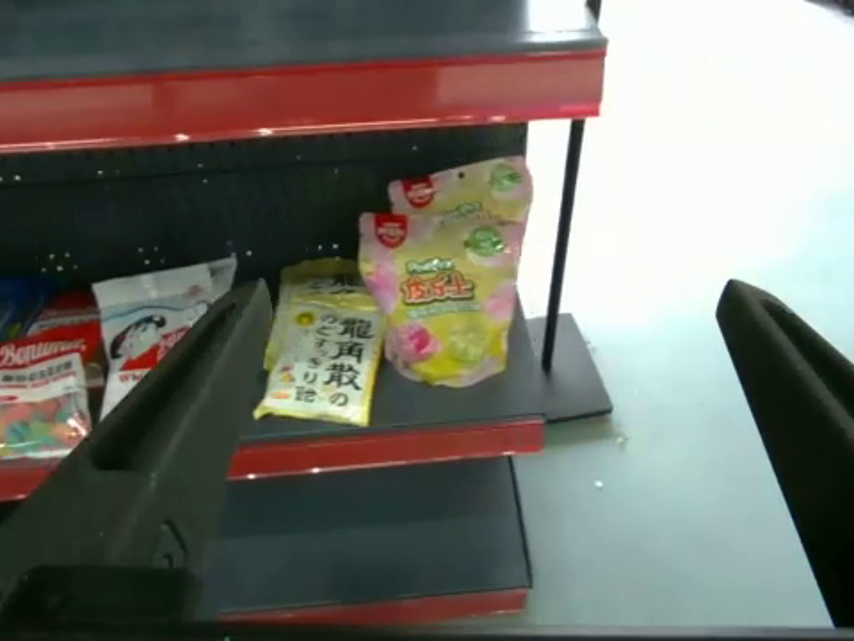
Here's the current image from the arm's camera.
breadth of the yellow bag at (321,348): 12 cm
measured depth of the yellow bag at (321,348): 71 cm
